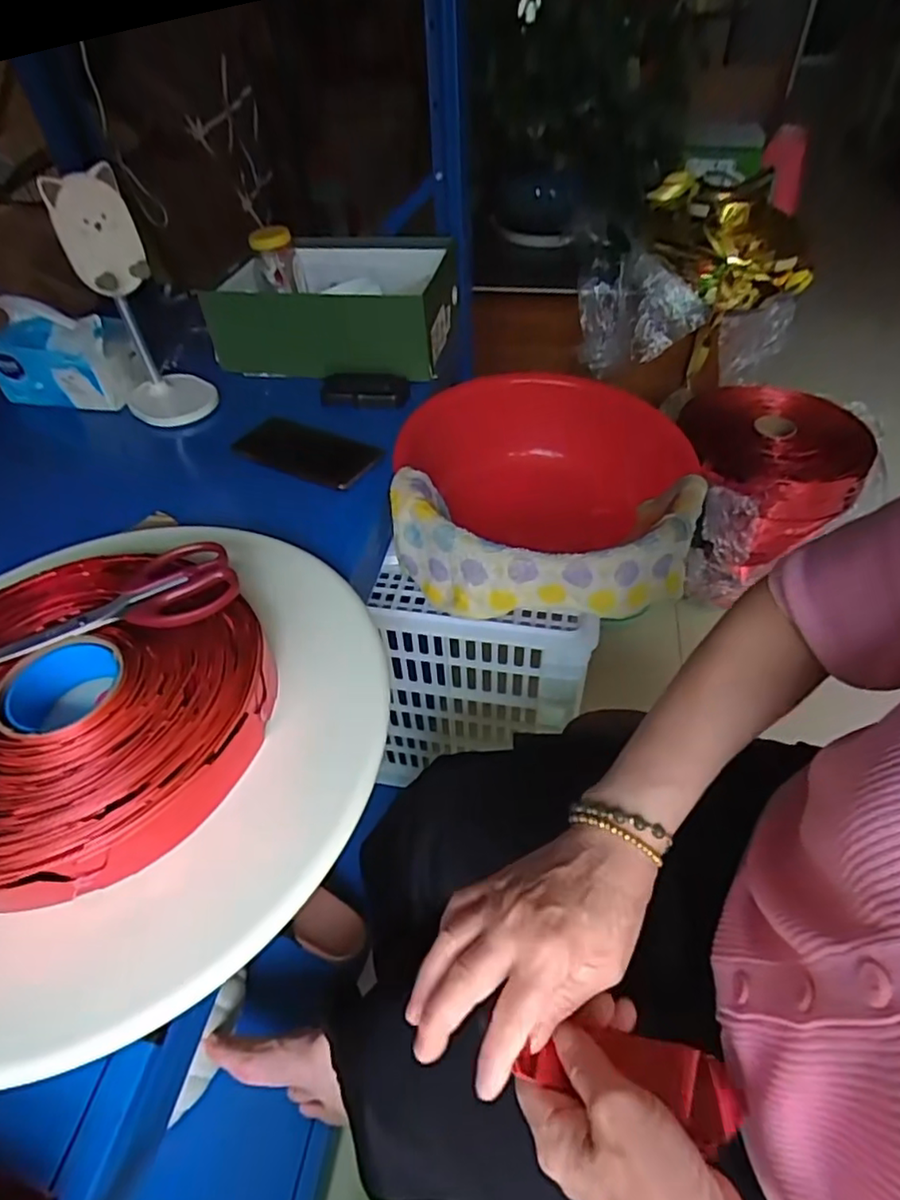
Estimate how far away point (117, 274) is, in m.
0.652
